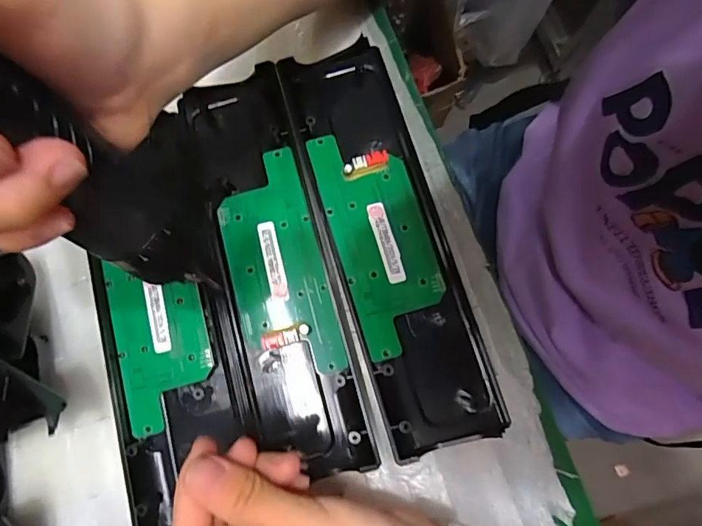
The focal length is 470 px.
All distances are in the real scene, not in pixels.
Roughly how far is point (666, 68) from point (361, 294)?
182mm

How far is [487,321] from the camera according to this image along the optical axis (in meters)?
0.291

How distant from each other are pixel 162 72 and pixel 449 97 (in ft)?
3.085

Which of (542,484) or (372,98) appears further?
(372,98)

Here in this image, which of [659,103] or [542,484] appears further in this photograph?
[542,484]

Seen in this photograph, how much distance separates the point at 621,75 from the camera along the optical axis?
0.256 meters

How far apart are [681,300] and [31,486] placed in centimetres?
38.5

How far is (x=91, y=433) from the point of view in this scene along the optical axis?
27.2 centimetres

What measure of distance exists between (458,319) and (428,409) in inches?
2.20

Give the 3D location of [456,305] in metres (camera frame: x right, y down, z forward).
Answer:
(0.062, 0.025, 0.286)

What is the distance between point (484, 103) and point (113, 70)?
116.4cm

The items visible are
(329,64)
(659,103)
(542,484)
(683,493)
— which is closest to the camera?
(659,103)

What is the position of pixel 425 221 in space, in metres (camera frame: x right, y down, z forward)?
(0.044, -0.025, 0.286)

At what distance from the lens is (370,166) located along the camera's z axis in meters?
0.285

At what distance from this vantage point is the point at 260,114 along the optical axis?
28.3cm

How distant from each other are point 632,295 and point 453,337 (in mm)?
114

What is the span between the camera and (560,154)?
321 mm

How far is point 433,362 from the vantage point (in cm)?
28.2

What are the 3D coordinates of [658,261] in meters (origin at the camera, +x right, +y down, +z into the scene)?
(0.171, -0.001, 0.275)

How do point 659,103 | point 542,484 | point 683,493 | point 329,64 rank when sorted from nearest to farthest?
point 659,103, point 542,484, point 329,64, point 683,493

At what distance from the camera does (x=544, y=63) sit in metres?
1.177

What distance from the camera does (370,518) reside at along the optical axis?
0.190 metres

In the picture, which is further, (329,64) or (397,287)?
(329,64)
